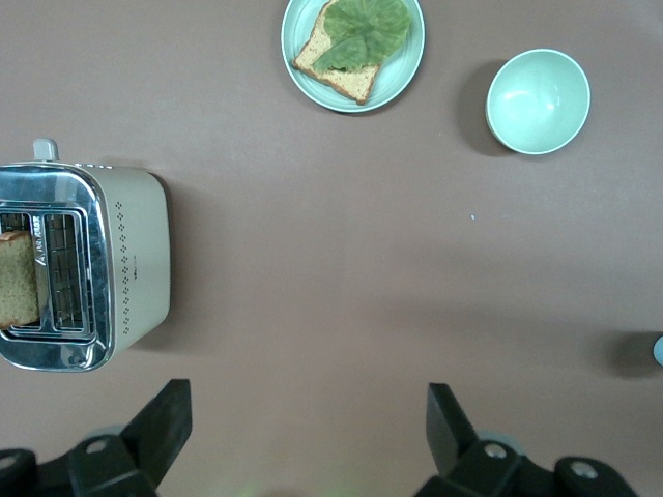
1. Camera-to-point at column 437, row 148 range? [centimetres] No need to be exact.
Somewhere near 59 cm.
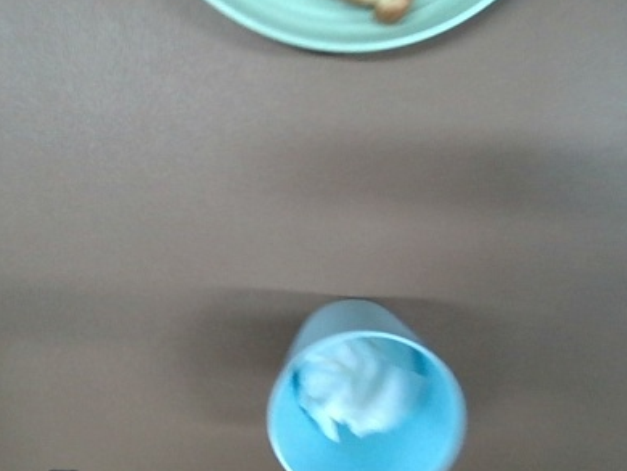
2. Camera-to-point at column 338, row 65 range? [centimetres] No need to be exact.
Somewhere near 30 cm.
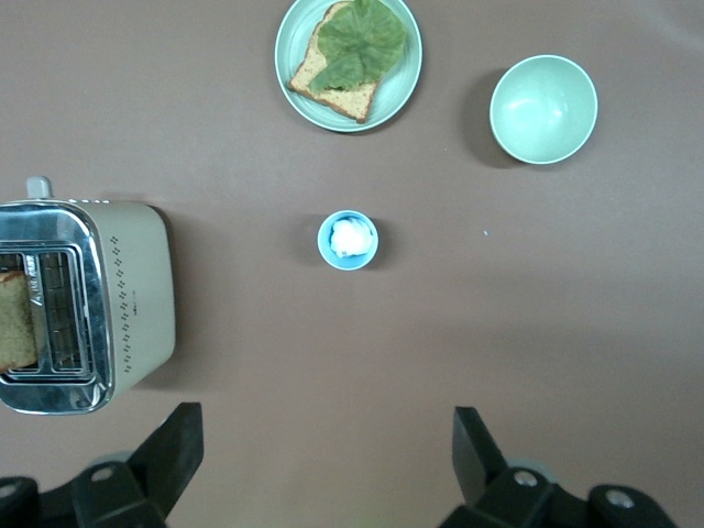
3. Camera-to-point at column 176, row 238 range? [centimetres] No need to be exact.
Somewhere near 64 cm.
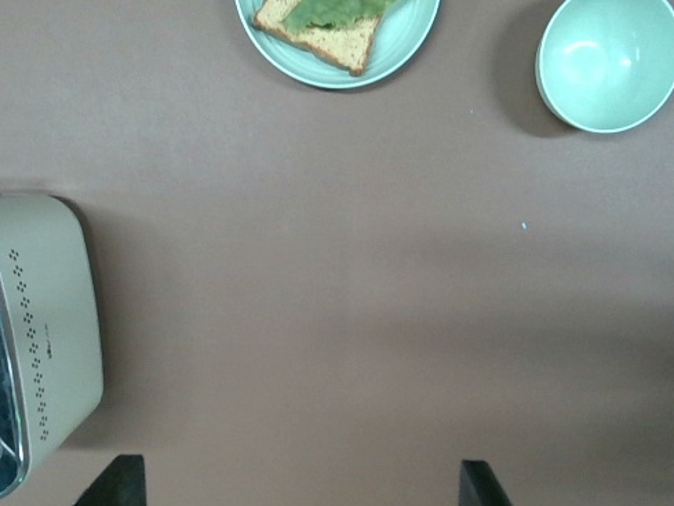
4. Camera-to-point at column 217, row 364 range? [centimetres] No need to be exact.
Somewhere near 59 cm.
